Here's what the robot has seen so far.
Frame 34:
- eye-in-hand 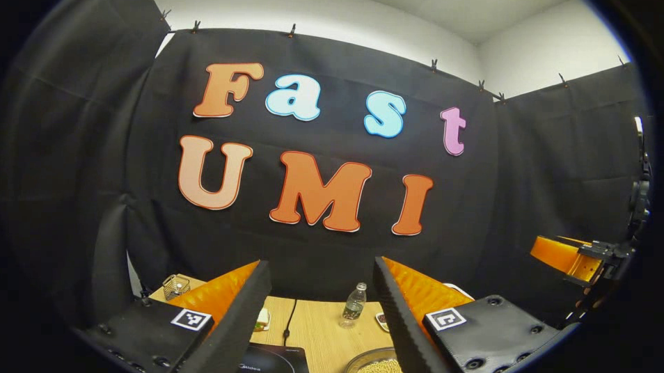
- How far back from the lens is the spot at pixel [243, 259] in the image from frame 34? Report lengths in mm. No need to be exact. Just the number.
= 836
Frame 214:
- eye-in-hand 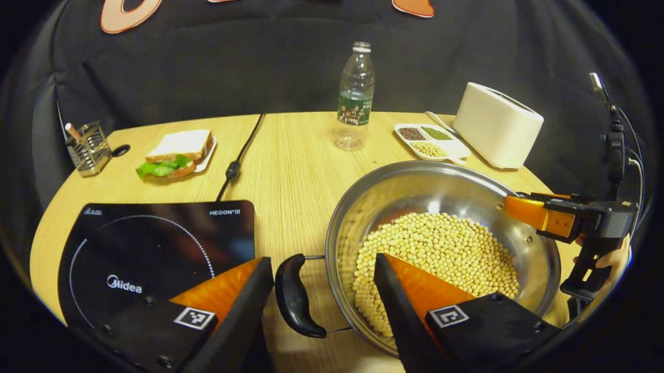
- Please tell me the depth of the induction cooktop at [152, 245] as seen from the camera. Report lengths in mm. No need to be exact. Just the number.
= 168
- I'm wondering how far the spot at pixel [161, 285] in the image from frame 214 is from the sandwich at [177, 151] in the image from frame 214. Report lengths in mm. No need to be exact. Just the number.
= 273
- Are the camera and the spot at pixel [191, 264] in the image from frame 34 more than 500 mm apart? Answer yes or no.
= Yes.
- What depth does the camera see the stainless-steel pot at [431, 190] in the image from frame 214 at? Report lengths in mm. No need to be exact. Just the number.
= 275
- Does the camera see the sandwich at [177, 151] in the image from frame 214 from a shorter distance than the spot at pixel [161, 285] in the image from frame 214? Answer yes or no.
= No.
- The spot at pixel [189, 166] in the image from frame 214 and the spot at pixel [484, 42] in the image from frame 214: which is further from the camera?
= spot at pixel [484, 42] in the image from frame 214
